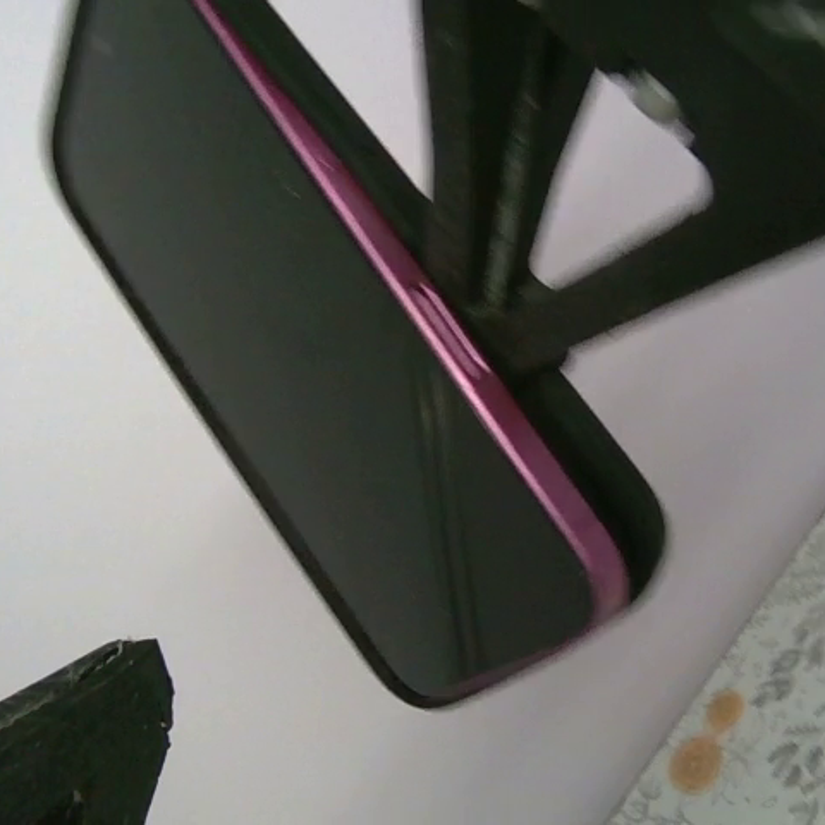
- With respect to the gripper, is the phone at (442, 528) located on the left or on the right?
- It's left for the phone at (442, 528).
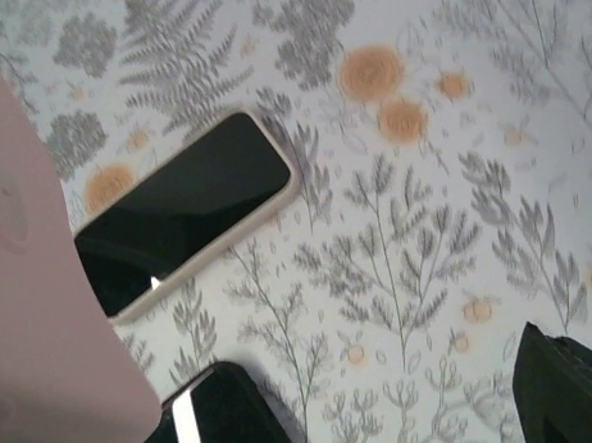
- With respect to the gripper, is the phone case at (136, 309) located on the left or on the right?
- It's left for the phone case at (136, 309).
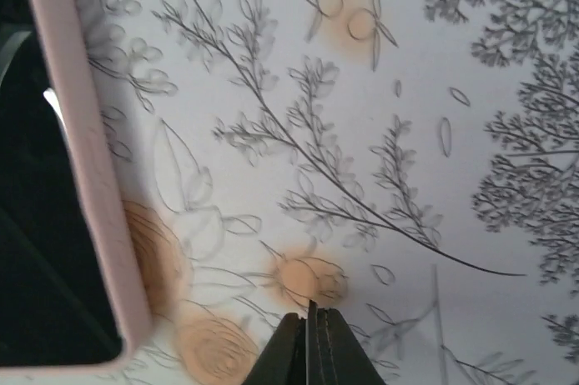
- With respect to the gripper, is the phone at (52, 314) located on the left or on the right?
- It's left for the phone at (52, 314).
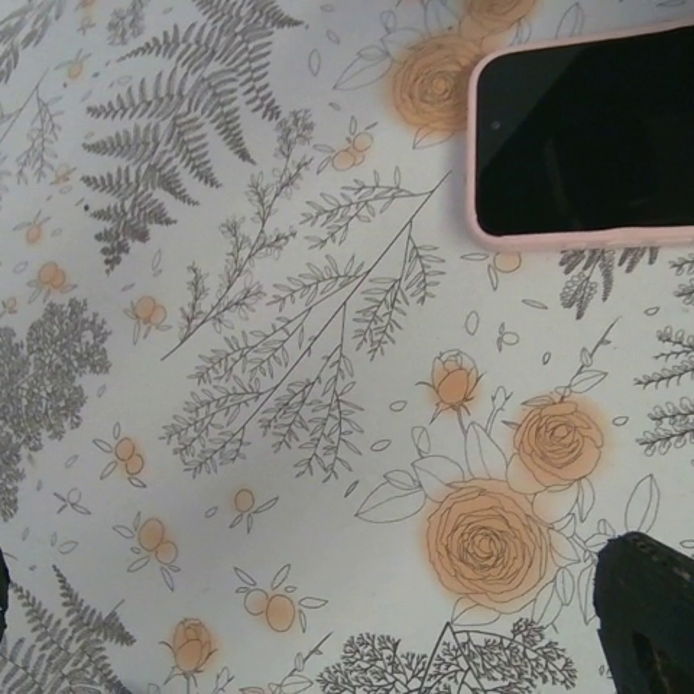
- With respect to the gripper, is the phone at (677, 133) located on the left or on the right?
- It's right for the phone at (677, 133).
